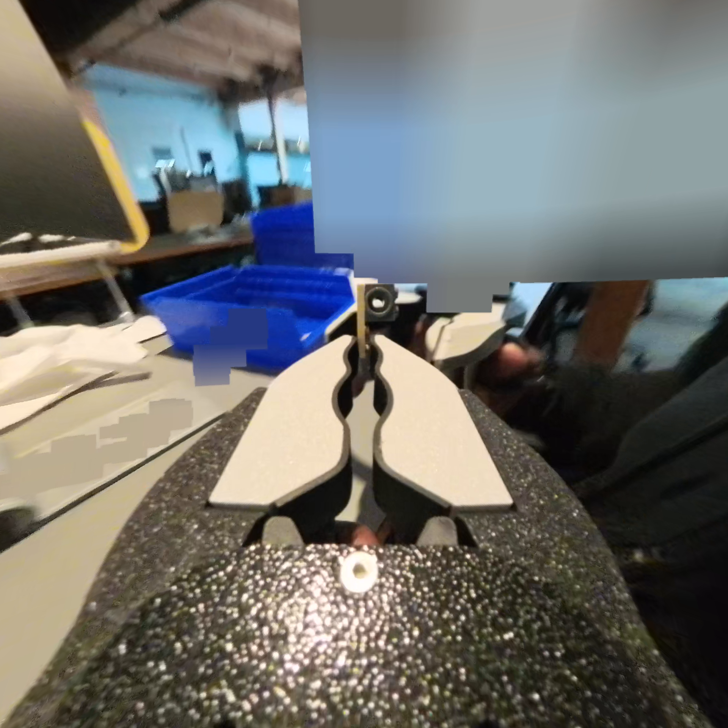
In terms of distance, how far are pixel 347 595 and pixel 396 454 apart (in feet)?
0.10

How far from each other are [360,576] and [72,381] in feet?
1.88

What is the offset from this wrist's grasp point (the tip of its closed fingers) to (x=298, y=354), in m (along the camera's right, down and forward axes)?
(-0.094, -0.003, 0.299)

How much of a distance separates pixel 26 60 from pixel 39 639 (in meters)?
0.84

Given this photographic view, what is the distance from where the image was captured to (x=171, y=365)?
50.5 centimetres

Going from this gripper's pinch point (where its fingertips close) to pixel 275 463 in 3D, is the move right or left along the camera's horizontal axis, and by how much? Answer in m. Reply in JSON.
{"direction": "left", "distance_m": 0.020}

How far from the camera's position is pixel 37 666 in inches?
7.42

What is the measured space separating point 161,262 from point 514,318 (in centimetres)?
207.4

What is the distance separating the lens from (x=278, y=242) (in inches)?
31.44

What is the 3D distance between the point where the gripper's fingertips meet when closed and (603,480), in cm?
23.4

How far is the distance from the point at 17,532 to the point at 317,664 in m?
0.37

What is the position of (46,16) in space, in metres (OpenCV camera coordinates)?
(-3.441, -3.774, 3.314)

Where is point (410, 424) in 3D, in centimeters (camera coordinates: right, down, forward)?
(1.2, 1.6, 8.2)

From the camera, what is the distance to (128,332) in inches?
24.56

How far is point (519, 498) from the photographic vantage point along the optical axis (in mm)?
64

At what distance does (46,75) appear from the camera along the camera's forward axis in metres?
0.53

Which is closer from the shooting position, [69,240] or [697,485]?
[697,485]

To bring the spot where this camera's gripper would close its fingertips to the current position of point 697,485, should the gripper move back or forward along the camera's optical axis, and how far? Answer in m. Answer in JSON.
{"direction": "forward", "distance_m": 0.035}

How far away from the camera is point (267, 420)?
83mm

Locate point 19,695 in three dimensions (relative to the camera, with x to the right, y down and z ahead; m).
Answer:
(-0.200, 0.193, 0.177)

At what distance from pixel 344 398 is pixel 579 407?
0.944 feet

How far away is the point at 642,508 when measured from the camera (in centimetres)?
20.0

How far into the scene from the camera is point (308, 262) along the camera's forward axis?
790 millimetres

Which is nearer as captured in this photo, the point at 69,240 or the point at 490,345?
the point at 490,345

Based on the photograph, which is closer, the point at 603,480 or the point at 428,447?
the point at 428,447

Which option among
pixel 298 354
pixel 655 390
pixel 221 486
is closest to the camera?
pixel 221 486

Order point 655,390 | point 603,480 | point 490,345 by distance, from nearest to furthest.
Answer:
point 490,345 → point 603,480 → point 655,390
